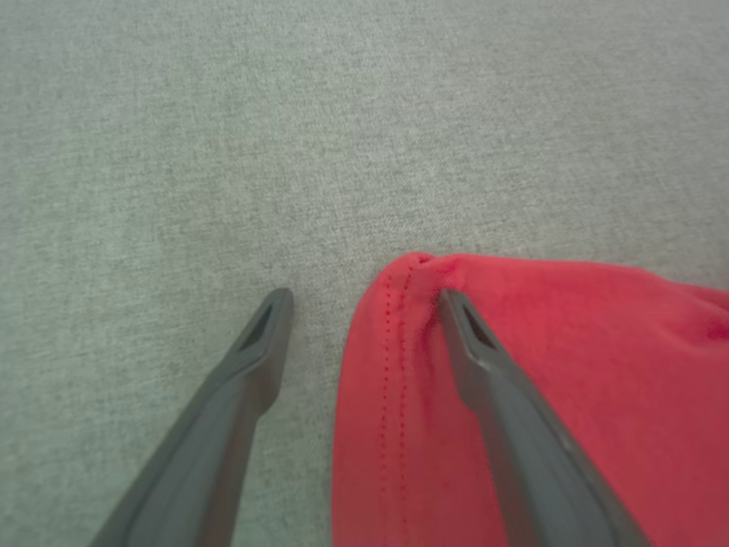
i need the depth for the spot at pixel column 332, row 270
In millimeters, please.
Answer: 106 millimetres.
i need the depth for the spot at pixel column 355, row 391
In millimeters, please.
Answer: 96 millimetres.
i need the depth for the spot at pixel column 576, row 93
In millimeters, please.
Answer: 147 millimetres.
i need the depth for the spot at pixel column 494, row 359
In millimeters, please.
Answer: 80 millimetres.
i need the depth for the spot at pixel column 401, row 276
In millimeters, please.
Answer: 106 millimetres.
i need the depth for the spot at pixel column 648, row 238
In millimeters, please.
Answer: 126 millimetres.
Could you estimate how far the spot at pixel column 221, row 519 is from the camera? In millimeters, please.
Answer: Close to 60 millimetres.
